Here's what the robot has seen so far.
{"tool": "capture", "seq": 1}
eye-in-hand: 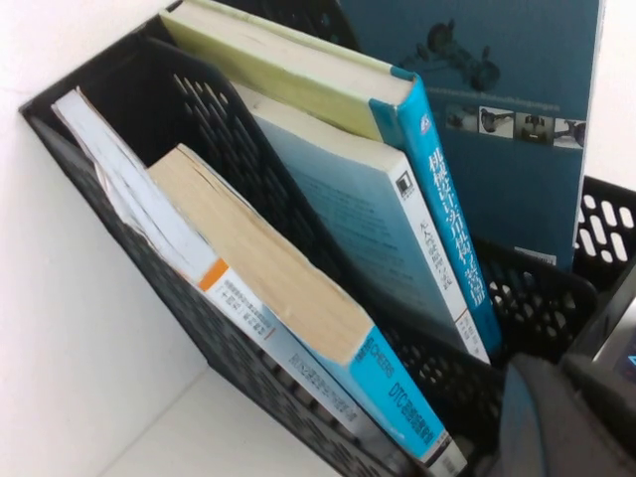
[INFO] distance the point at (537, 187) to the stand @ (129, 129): 273 millimeters.
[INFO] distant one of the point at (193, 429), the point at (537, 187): The point at (193, 429).
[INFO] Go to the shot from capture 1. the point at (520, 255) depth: 429 millimeters.
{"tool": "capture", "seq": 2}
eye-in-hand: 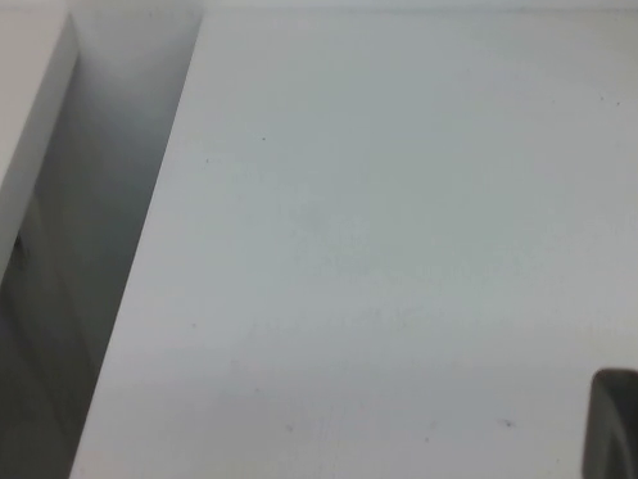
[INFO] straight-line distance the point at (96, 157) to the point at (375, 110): 319 millimeters.
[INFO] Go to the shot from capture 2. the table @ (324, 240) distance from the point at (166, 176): 104 millimeters.
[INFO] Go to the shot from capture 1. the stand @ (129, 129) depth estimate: 368 millimeters.
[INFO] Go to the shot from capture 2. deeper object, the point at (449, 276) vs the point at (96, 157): The point at (96, 157).
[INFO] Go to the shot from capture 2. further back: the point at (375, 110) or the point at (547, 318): The point at (375, 110).
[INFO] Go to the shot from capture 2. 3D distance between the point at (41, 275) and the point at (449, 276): 498 millimeters.
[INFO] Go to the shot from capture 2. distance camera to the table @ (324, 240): 398 millimeters.
